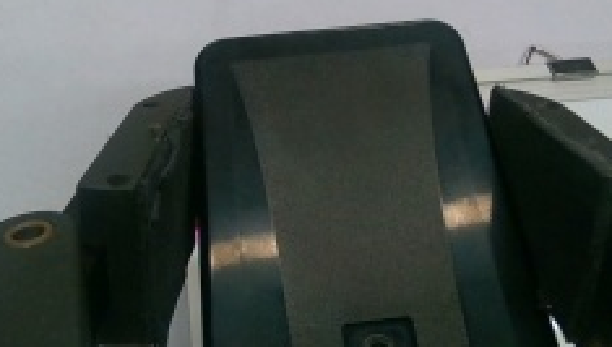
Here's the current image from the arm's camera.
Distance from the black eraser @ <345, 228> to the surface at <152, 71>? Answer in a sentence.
My estimate is 16 cm.
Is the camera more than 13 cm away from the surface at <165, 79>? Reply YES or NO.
YES
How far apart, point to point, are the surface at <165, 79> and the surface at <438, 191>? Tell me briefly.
About 15 cm.
